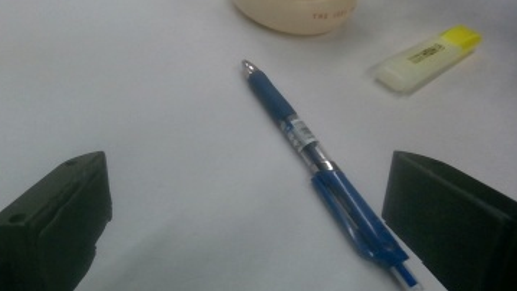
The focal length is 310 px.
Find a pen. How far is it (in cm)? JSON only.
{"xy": [313, 151], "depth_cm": 15.7}
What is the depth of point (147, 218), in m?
0.13
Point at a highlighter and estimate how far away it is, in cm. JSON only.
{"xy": [429, 54], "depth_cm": 22.1}
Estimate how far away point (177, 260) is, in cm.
12.5
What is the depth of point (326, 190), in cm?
14.7
